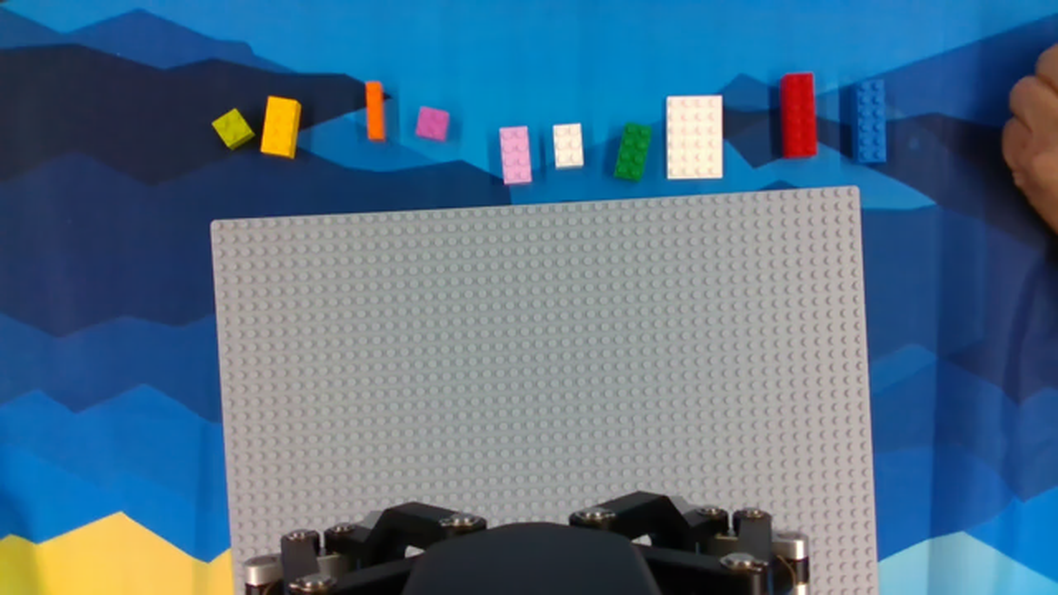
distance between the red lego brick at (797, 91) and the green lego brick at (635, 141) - 0.10 m.
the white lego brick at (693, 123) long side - 0.05 m.
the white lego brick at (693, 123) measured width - 0.03 m.
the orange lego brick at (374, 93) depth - 0.44 m.
